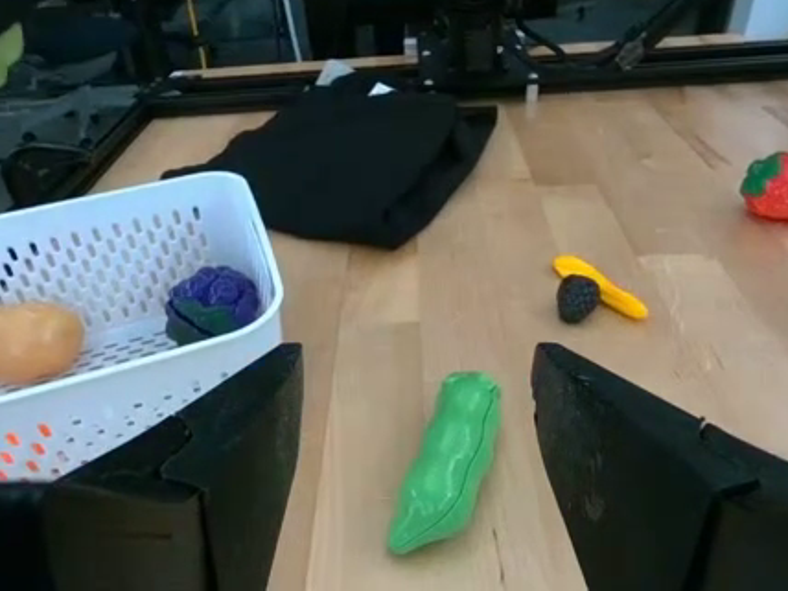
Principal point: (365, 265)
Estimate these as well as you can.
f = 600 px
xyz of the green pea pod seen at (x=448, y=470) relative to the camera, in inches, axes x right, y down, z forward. (1.2, 3.1, 9.1)
